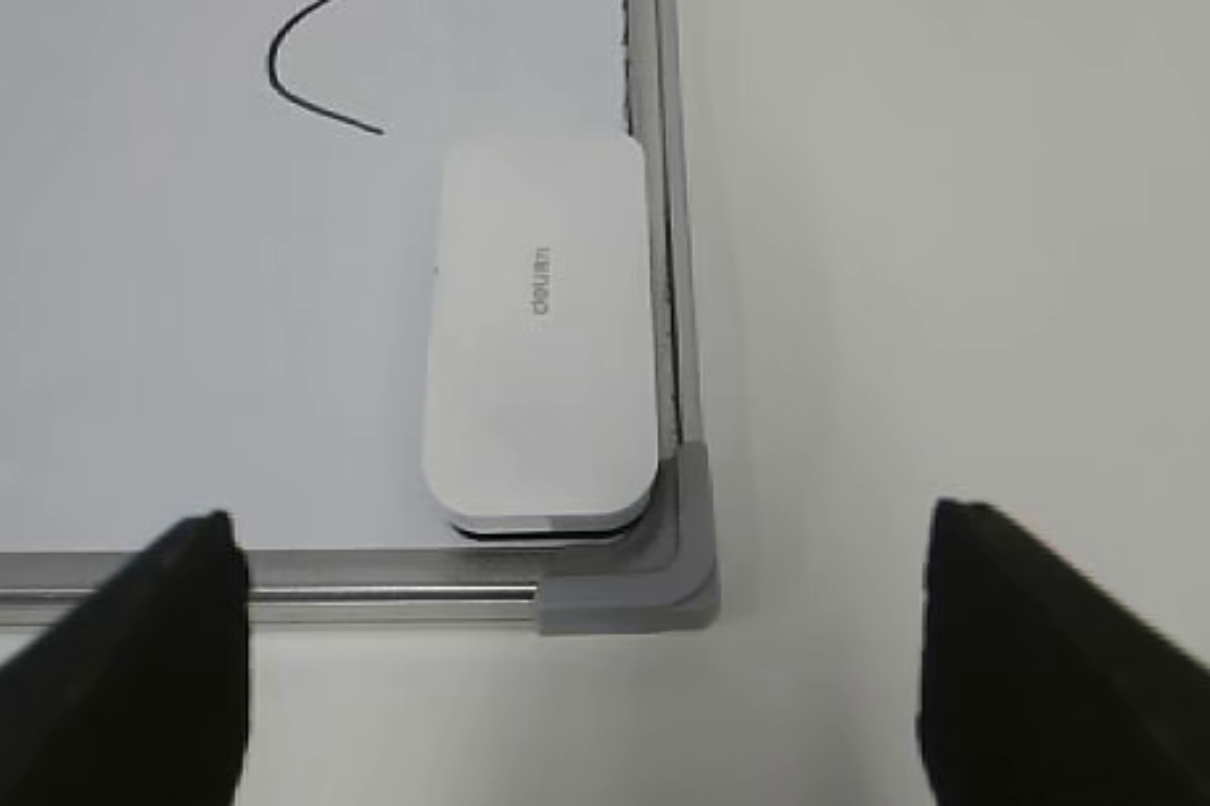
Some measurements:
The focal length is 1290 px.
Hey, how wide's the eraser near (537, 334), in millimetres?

Just about 60 mm.

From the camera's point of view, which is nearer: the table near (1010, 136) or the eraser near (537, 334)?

That's the eraser.

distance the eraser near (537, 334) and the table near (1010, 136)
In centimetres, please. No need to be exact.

The distance is about 18 cm.

